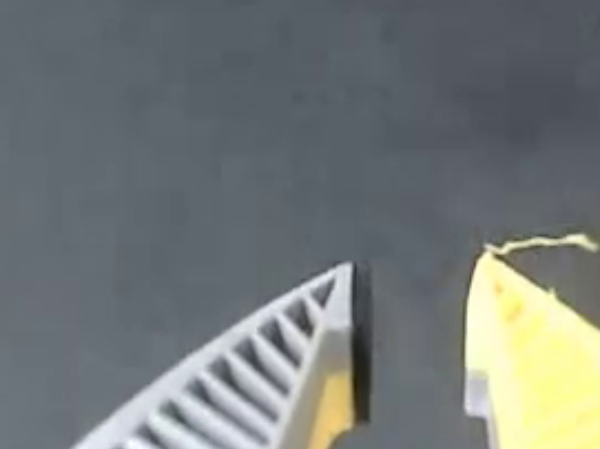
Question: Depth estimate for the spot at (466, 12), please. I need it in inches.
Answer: 7.1 in

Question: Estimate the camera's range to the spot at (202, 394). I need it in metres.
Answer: 0.107 m

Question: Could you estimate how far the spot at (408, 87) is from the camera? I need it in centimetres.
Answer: 19.1 cm

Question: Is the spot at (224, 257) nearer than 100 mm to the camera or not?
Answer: no

